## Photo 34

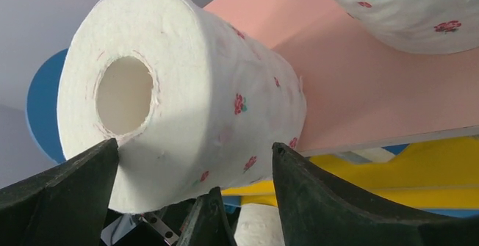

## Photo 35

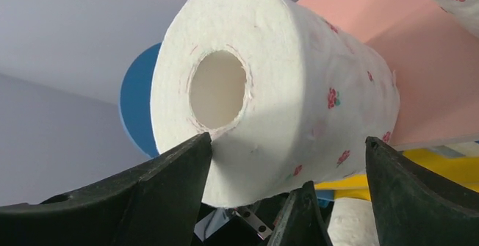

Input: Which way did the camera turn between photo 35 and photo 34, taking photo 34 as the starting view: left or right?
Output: Left.
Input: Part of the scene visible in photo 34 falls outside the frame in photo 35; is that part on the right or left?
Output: Right.
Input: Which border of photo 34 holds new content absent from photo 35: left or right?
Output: Right.
